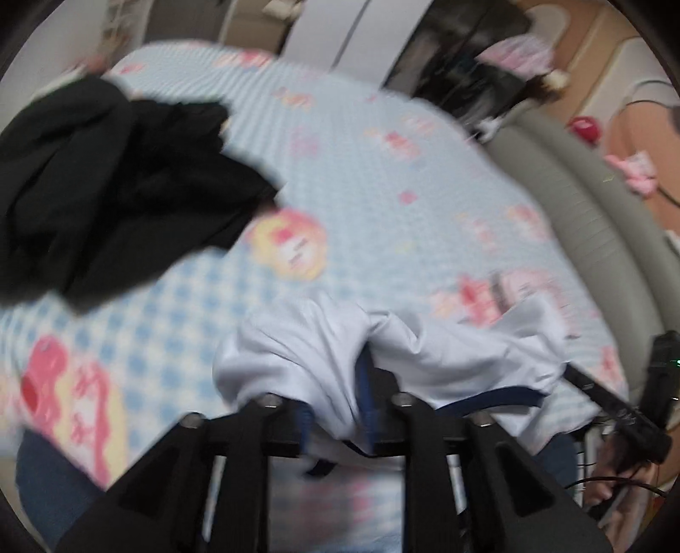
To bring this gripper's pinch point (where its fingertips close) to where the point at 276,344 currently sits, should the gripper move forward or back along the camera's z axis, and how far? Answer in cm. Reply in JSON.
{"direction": "back", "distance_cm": 3.1}

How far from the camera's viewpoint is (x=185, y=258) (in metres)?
0.243

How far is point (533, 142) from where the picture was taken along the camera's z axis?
37.01 inches

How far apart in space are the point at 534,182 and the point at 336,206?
110.5cm

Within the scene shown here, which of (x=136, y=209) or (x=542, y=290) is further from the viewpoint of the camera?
(x=542, y=290)

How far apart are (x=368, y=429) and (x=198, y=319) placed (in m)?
0.196

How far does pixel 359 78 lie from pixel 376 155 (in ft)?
4.869

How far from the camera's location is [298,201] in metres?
0.374

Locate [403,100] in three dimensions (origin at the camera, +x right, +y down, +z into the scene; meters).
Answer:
(0.302, -0.787, 0.912)

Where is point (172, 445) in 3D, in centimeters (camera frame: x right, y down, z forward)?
(-4.4, 4.4, 5.1)

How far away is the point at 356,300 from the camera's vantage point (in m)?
0.305

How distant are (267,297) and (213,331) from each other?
0.068 m

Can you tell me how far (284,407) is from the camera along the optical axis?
0.253ft

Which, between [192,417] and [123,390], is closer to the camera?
[192,417]

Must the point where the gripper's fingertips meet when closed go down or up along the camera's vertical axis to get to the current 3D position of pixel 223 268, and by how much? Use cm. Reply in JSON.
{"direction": "up", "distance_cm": 4.9}

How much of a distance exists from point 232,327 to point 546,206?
1224 millimetres

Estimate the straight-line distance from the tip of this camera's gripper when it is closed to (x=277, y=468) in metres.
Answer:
0.134

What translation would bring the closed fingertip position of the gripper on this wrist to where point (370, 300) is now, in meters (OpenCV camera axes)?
(0.044, -0.012, 0.184)

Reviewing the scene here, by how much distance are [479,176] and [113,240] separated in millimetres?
1019

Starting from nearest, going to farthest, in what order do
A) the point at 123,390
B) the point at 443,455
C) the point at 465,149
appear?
the point at 443,455 → the point at 123,390 → the point at 465,149

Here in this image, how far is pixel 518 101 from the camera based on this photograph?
1.035 m

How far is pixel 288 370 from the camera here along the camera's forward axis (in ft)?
0.301

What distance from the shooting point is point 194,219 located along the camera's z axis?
0.254 meters

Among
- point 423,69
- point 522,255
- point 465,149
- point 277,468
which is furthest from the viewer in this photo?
point 423,69

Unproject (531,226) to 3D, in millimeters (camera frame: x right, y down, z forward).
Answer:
(681, -190, 701)

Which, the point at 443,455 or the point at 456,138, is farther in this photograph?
the point at 456,138

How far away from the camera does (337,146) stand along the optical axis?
0.538 meters
